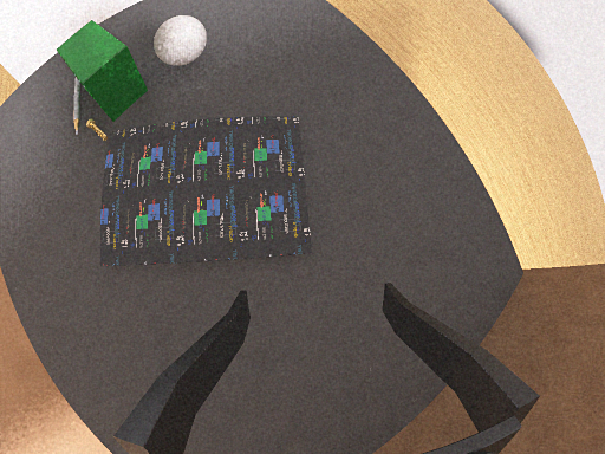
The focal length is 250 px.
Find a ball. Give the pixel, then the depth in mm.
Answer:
(180, 40), 204 mm

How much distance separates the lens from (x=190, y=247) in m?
0.22

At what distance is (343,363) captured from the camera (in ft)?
0.80

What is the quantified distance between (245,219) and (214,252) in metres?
0.04

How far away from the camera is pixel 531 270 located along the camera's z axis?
31.5cm

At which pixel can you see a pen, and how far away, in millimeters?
(77, 104), 212 millimeters

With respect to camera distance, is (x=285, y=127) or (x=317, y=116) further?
(x=317, y=116)

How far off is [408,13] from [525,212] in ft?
5.21

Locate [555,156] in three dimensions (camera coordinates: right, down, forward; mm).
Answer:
(2369, -657, 1468)

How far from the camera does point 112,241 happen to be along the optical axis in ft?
0.67

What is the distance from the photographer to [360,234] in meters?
0.27

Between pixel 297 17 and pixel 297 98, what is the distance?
177 mm

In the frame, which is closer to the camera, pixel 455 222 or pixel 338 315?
pixel 338 315

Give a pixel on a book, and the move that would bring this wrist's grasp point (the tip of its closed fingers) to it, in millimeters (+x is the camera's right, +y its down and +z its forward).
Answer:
(205, 192), offset (-103, -81, 78)

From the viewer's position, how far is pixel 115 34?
0.791 ft

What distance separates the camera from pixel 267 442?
21.3 cm

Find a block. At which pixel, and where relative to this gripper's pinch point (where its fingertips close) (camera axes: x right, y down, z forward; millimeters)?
[103, 69], offset (-204, -202, 7)

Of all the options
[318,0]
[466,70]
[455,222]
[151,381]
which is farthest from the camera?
[466,70]

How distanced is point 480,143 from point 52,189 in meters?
1.70

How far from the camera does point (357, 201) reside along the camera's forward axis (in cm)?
27.4

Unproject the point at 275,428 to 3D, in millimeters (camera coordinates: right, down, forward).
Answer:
(-29, 222, 219)

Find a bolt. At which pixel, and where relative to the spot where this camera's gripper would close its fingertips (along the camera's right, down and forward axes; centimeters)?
(96, 129), offset (-25.2, -16.2, 6.2)
